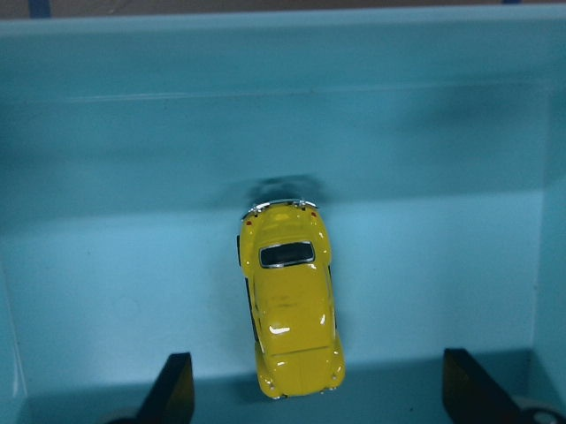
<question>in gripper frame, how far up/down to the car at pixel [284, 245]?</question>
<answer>0.038 meters up.</answer>
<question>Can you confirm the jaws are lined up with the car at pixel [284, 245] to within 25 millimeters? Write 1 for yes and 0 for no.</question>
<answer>0</answer>
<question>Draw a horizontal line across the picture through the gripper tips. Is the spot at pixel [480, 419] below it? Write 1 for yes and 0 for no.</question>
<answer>1.</answer>
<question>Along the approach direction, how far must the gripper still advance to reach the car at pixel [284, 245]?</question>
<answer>0.037 meters.</answer>
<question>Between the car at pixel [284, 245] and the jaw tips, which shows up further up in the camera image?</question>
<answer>The car at pixel [284, 245].</answer>
